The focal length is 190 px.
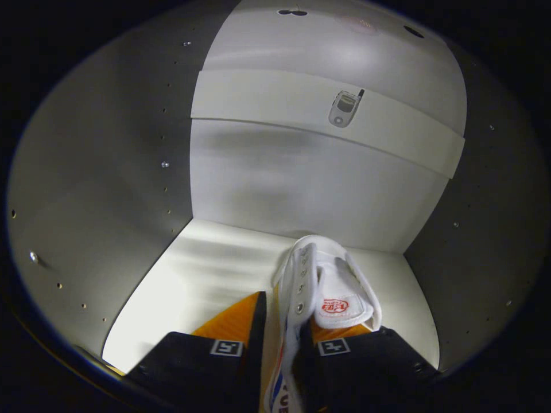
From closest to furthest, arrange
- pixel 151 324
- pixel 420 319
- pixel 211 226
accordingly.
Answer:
pixel 151 324, pixel 420 319, pixel 211 226

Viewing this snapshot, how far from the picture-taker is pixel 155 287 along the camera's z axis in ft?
0.462

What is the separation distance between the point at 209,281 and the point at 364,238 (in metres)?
0.209

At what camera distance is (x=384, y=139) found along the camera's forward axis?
166 mm

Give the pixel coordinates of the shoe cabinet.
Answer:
(100,189)

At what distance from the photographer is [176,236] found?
0.217 metres

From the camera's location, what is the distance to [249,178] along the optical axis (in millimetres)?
214

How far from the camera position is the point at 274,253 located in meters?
0.221

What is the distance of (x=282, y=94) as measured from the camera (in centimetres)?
15.7

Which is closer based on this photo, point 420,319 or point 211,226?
point 420,319

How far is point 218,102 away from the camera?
0.549ft

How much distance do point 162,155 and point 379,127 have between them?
0.730 feet

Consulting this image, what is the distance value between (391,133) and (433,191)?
0.112 m

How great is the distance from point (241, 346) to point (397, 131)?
242mm

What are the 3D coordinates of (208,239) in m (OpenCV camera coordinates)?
(-0.086, 0.047, 0.225)

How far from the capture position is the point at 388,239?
0.237 meters

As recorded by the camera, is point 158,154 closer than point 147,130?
No

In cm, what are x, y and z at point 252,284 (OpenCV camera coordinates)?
(-2.4, 8.9, 17.3)

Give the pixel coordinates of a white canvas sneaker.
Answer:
(315,287)
